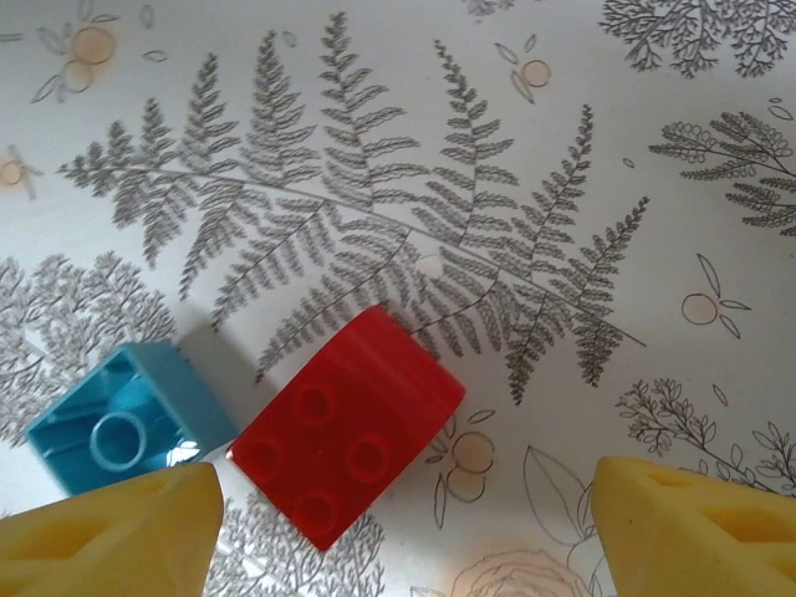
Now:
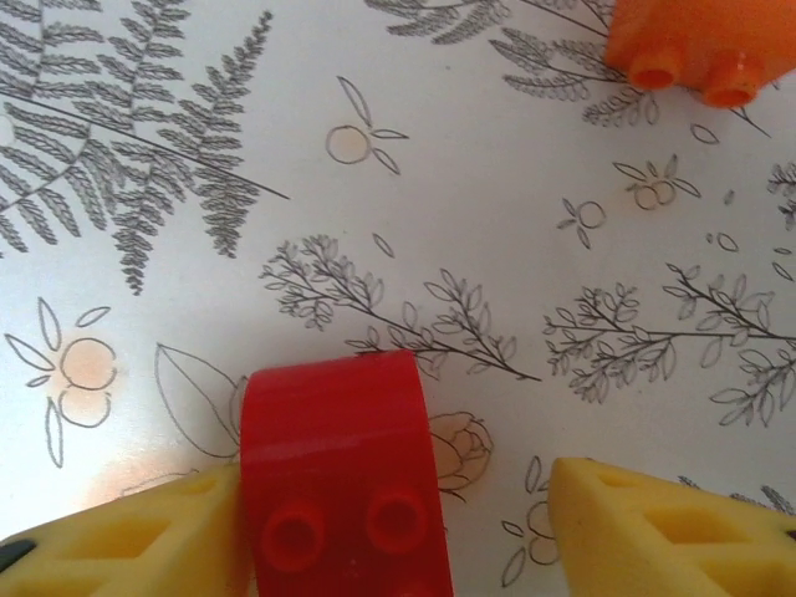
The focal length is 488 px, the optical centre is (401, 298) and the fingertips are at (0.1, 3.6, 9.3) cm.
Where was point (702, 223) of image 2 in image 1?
out of view
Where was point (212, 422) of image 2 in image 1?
[562, 515]
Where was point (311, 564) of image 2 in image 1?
out of view
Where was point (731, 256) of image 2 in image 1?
out of view
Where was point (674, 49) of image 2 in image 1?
out of view
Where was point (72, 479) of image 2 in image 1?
[446, 541]
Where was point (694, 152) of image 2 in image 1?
out of view
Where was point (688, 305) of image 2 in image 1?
out of view
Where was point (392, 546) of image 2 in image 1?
out of view
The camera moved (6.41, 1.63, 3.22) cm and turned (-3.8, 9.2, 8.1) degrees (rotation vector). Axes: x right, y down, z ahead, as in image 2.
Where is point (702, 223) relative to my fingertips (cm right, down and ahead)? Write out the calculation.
Match in image 1: out of view, so can't triangulate
Estimated depth ≈ 10.3 cm
Right of the camera = (x − centre x) × depth ÷ focal length = (702 − 401) × 10.3 ÷ 488 = 6.4 cm
Down from the camera = (y − centre y) × depth ÷ focal length = (223 − 298) × 10.3 ÷ 488 = -1.6 cm
From the fingertips = (right, down, depth) − fingertips = (6.4, -1.6, 10.3) − (0.1, 3.6, 9.3) = (6.3, -5.2, 1.0) cm
Between the fingers? no
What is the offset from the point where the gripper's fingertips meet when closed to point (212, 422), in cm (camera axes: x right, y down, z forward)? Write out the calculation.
Match in image 1: (562, 515)
Lens distortion: small
Without the rotation = (562, 515) rotated by (3.8, -9.2, -8.1) degrees = (501, 452)
Shift in x = 501 − 212 = 289 px
Pixels from centre = 501 − 401 = 100 px
Depth = (focal length × move right − pixels from centre × move ahead) ÷ shift = (488 × 6.41 − 100 × 3.22) ÷ 289 = (3128.08 − 322) ÷ 289 = 2806.08 ÷ 289 = 9.7 cm
Right of the camera = (x − centre x) × depth ÷ focal length = (212 − 401) × 9.7 ÷ 488 = -3.8 cm
Down from the camera = (y − centre y) × depth ÷ focal length = (422 − 298) × 9.7 ÷ 488 = 2.5 cm
From the fingertips = (right, down, depth) − fingertips = (-3.8, 2.5, 9.7) − (0.1, 3.6, 9.3) = (-3.9, -1.1, 0.4) cm
Between the fingers? maybe
